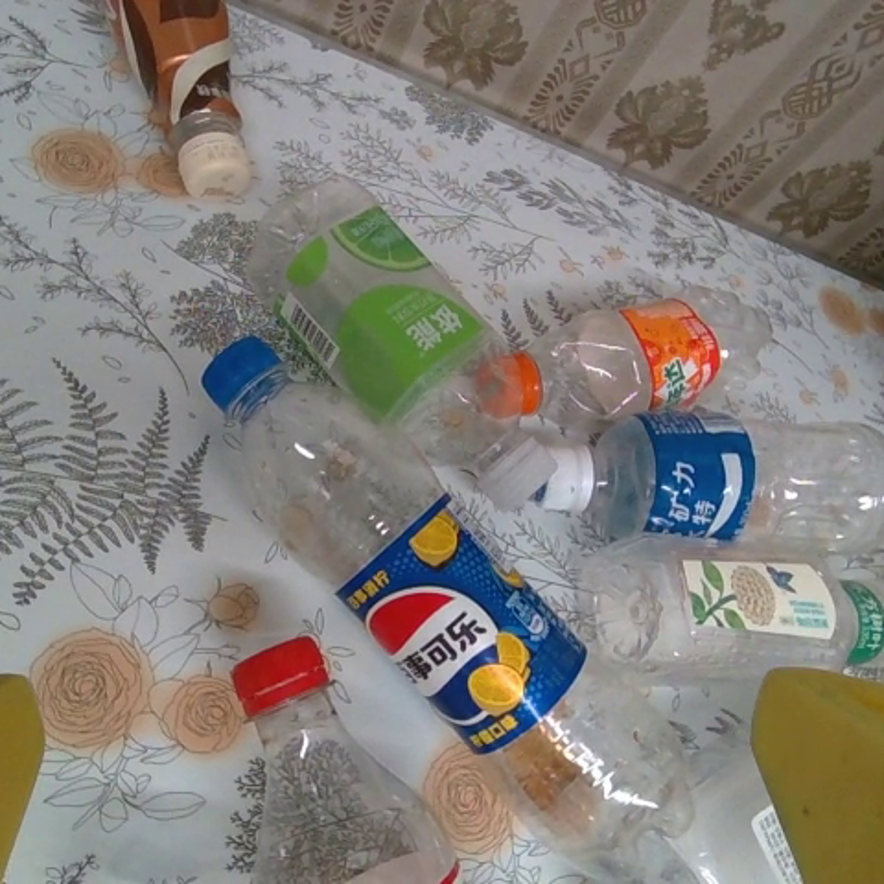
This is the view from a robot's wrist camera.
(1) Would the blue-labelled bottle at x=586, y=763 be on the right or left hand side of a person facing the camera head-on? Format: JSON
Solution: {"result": "left"}
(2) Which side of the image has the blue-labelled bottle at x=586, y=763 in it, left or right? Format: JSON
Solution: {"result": "right"}
